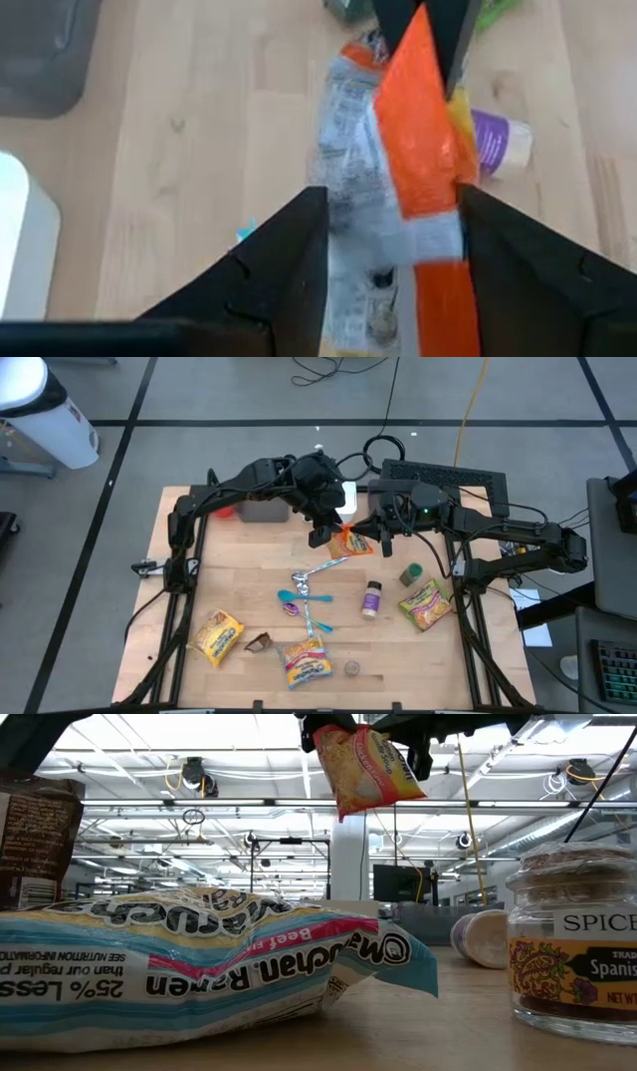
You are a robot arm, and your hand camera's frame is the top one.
The left-right offset of the packet at (421, 137) with respect to the end effector is 0.007 meters right.
